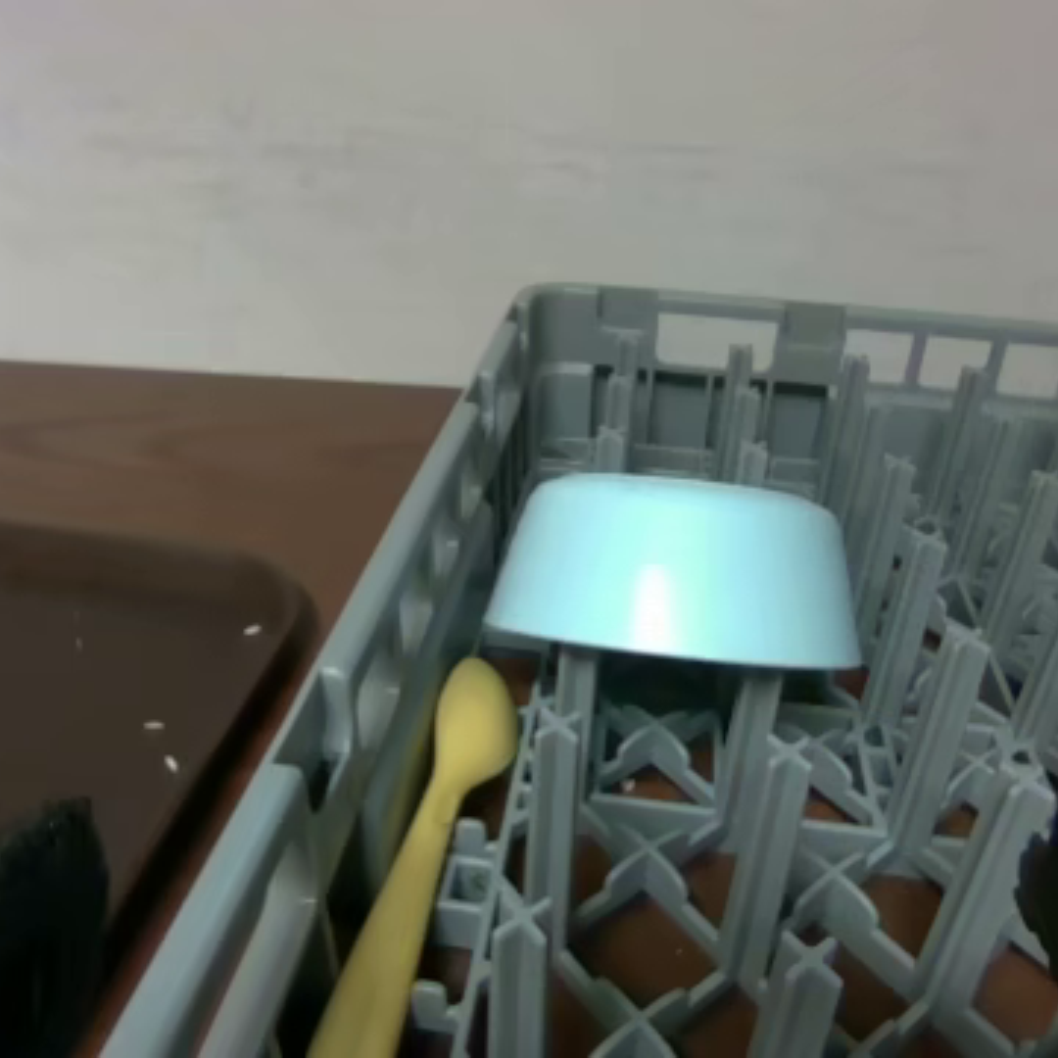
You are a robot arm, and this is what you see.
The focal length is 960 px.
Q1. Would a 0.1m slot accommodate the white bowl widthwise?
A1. yes

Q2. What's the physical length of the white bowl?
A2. roughly 0.099m

